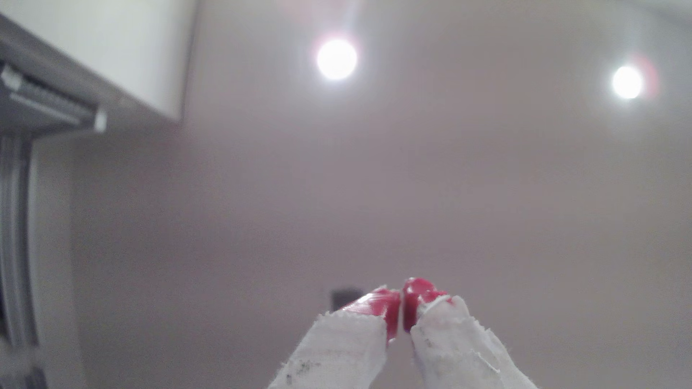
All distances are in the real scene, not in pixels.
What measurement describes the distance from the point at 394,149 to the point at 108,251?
3.069 feet

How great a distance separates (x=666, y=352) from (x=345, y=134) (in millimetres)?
1313

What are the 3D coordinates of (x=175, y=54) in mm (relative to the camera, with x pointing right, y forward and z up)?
(-545, 1120, 433)

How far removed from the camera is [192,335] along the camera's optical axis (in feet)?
3.81

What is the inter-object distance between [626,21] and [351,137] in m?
1.10

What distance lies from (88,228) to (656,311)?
1881 mm

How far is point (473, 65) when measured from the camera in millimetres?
1198

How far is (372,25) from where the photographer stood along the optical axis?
1.22 metres

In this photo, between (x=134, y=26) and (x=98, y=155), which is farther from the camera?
(x=98, y=155)

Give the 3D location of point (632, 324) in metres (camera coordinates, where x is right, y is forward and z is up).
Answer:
(0.852, 1.108, -0.386)

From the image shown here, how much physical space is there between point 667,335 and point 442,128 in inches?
41.80

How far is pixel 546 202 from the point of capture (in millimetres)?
1156

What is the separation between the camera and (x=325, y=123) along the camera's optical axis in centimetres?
120.4

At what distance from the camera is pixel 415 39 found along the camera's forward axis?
47.69 inches

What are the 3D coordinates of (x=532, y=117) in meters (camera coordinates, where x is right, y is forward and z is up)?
(0.483, 1.178, 0.246)

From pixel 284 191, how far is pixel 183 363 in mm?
610

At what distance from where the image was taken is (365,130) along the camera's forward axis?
1.20 metres

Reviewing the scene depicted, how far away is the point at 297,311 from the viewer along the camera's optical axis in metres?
1.16

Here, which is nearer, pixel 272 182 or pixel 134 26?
pixel 134 26

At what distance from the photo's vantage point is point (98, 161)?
1206 mm
